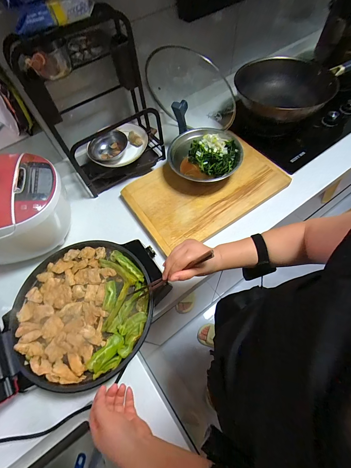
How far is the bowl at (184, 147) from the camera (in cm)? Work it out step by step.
Opposite edges: (167, 155), (243, 155)
Physical span ≈ 24.9 cm
Span in the image = 243 - 167 = 76 px
Focal length ≈ 230 px
Distance from the camera = focal length × physical span / span in the image = 230 × 24.9 / 76 = 75.4 cm
